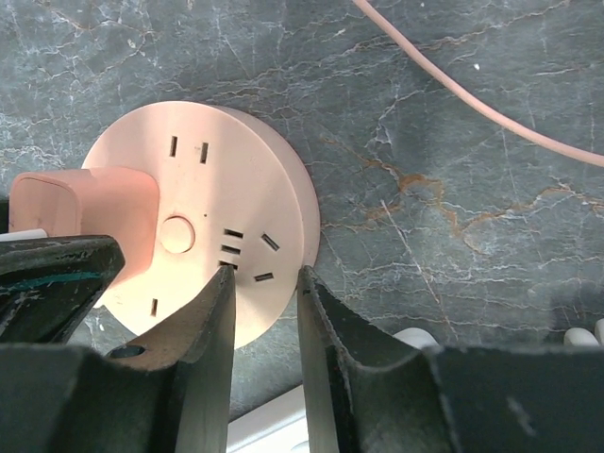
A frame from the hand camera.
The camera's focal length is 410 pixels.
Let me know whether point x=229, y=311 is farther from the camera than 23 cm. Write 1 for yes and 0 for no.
0
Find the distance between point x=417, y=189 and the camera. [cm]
Roughly 16.0 cm from the viewpoint.
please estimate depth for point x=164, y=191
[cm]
Estimated at 15.2 cm.
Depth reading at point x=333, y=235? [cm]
It's 17.1 cm away.
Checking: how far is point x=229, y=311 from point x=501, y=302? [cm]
Just about 10.7 cm.
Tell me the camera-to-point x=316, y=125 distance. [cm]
16.4 cm.
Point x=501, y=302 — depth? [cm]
Close to 16.1 cm.
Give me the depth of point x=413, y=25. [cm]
Approximately 15.0 cm.
